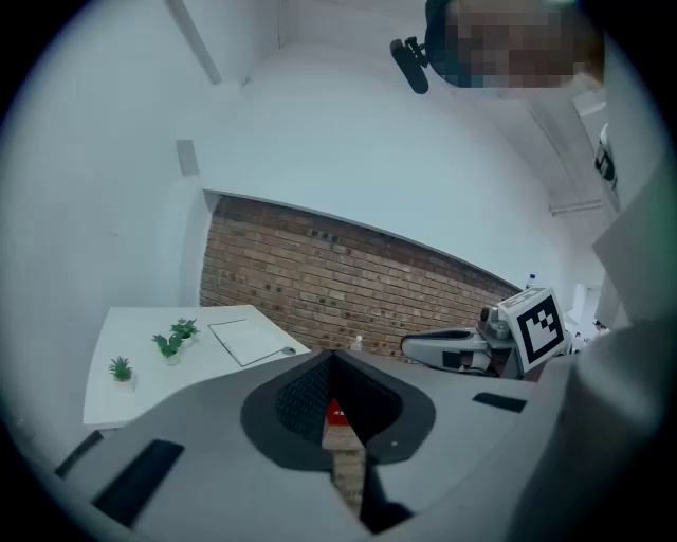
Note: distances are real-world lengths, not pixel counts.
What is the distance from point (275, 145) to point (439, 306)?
63.58 inches

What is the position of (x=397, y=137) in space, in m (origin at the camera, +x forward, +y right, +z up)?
(0.820, 0.391, 0.865)

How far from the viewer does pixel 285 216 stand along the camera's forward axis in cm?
97.8

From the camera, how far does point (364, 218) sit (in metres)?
0.869

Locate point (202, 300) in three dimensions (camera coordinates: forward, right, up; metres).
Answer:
(0.960, -0.985, -0.219)

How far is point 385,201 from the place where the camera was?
0.866m

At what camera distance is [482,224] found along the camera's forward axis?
935mm

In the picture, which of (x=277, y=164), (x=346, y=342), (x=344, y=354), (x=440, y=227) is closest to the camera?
(x=344, y=354)

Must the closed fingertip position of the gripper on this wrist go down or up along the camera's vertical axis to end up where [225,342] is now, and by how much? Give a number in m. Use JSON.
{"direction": "down", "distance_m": 0.245}

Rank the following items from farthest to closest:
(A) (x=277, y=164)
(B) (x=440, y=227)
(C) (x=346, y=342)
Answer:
1. (C) (x=346, y=342)
2. (B) (x=440, y=227)
3. (A) (x=277, y=164)

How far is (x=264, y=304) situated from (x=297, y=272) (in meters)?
0.314

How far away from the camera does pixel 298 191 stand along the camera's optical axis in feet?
2.704

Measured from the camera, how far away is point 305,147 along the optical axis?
0.796m

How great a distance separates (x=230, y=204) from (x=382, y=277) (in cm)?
116.8

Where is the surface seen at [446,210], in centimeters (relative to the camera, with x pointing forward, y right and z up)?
(89.8, 72.9, 39.9)

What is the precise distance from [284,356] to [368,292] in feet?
2.198

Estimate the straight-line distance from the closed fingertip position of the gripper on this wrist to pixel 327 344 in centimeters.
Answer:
106.6

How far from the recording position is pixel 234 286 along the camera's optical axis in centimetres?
97.7

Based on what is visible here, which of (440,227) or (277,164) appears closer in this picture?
(277,164)

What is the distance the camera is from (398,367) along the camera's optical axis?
76 mm

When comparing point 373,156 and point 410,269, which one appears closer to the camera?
point 373,156

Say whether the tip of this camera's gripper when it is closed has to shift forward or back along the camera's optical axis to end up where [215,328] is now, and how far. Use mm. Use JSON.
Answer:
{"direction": "forward", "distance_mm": 493}

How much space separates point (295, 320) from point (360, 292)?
0.473 m

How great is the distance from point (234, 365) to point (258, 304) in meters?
0.586

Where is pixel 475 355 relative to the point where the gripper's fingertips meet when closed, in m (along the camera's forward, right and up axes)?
(0.013, 0.136, -0.035)

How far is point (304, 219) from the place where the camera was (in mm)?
990

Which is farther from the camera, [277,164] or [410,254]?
[410,254]
